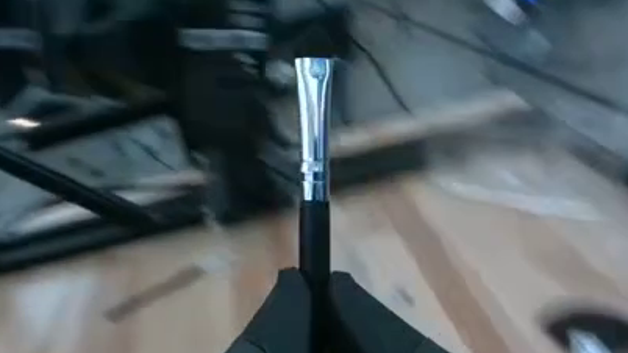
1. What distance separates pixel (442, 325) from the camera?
I'd say 39.9 cm.
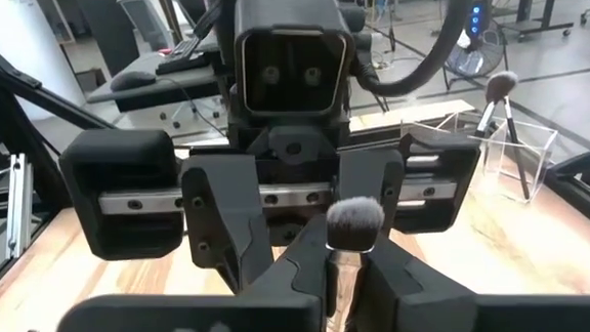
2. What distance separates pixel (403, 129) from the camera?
I'd say 48.6 cm.
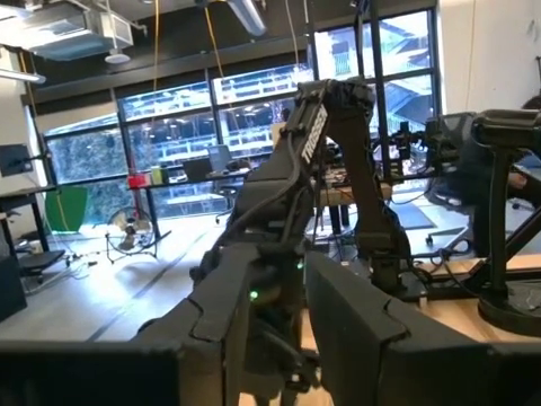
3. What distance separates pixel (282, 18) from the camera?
I'd say 424.1 cm.
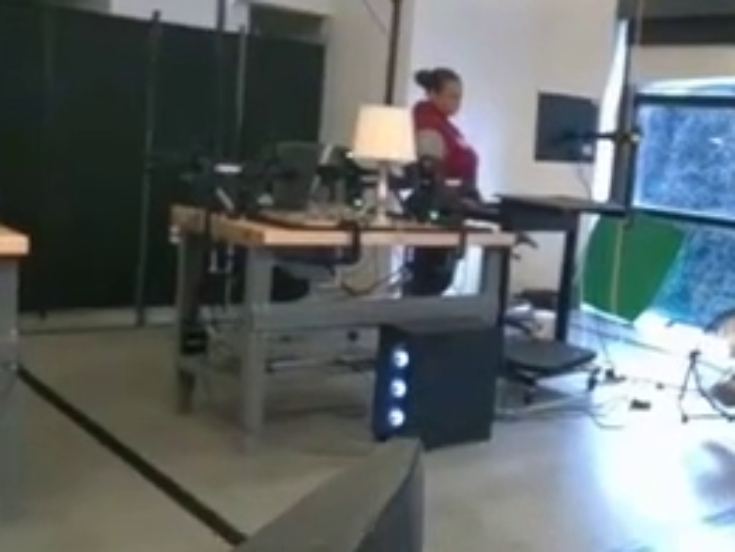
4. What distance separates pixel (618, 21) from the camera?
I'd say 542.6 cm.
